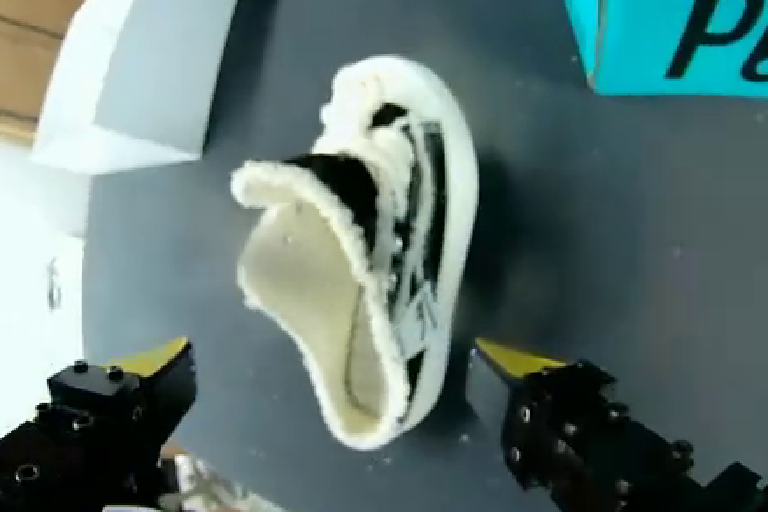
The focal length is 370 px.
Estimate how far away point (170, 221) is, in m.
0.430
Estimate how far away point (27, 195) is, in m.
1.066
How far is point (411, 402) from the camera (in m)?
0.197
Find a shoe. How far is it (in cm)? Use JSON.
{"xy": [369, 241], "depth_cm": 15.9}
